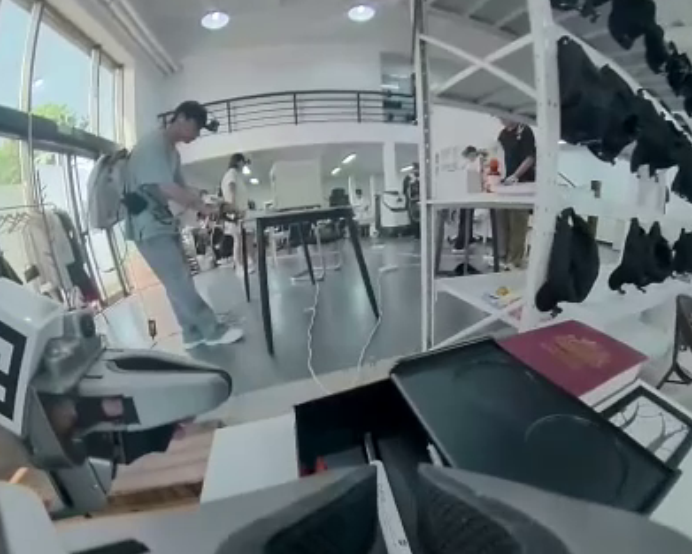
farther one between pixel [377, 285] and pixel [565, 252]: pixel [377, 285]
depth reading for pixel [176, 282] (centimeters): 158
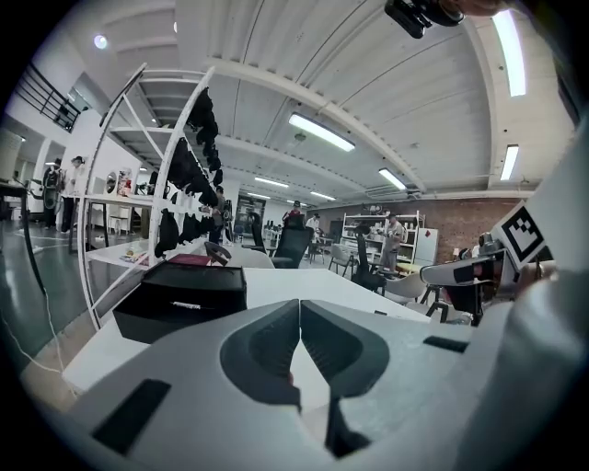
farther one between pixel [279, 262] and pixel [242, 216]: pixel [242, 216]
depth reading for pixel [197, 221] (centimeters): 113
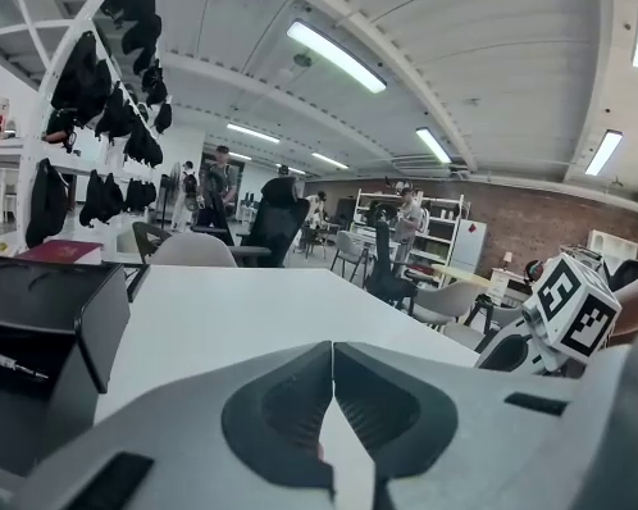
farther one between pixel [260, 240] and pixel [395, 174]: pixel [395, 174]
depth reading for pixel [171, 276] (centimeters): 36
